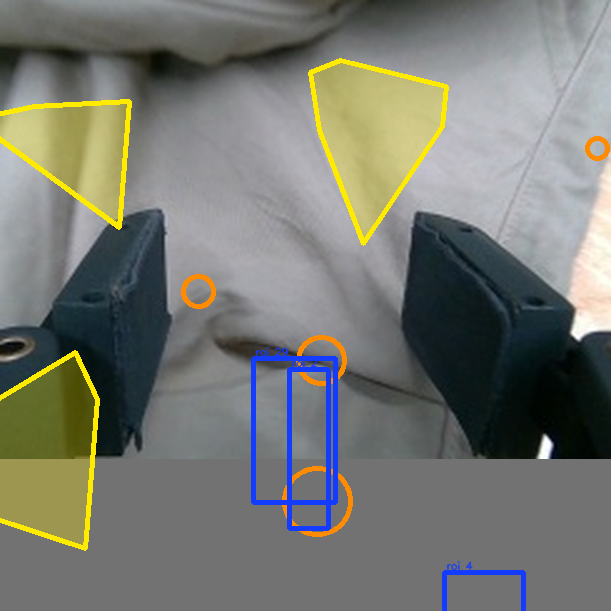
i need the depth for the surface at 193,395 Looks like 92 mm.
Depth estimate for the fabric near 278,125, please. About 127 mm.
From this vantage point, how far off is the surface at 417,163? The camera is 117 mm from the surface at 417,163.
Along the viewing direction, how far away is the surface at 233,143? About 124 mm from the camera.
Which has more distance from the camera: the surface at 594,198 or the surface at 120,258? The more distant is the surface at 594,198.
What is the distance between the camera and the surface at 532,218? The depth is 110 mm.
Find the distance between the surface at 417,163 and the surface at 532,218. Straight line: 25 mm.
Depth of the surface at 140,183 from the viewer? I'd estimate 116 mm.
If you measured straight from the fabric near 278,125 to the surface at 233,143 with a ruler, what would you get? Straight line: 11 mm.
